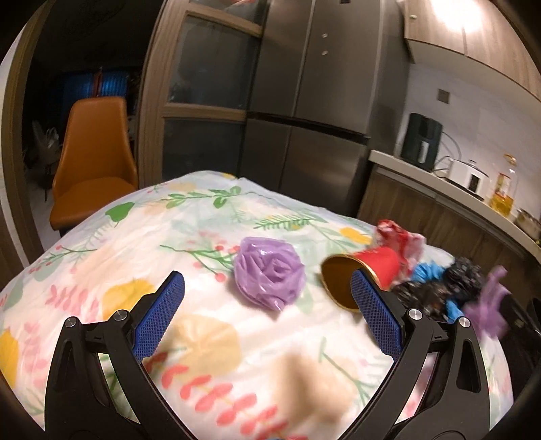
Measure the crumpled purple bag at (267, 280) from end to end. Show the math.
Real size ~ 6.8 cm
Opposite edges: (263, 308), (275, 239)
Size in the image = sqrt((275 - 263)**2 + (308 - 239)**2) = 70 px
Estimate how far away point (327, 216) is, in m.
0.419
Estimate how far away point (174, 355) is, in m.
0.114
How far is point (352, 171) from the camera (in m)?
0.754
